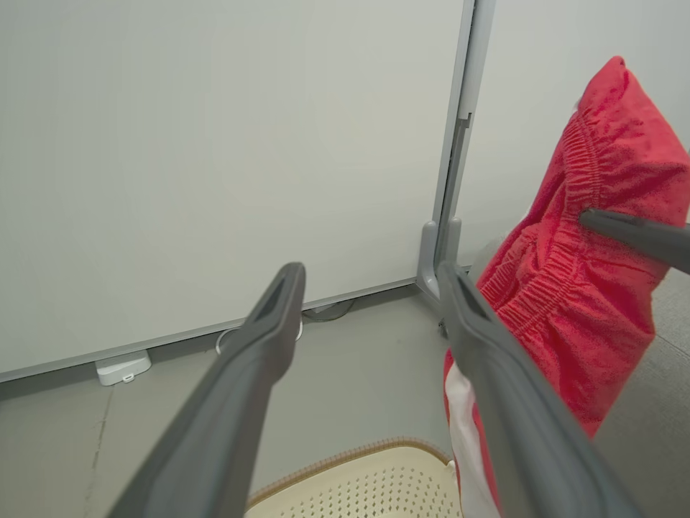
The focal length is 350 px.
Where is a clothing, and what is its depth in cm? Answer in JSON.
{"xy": [566, 283], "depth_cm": 17.8}
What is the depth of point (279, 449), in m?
0.587
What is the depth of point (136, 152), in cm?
53.8
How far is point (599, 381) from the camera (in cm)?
17.3
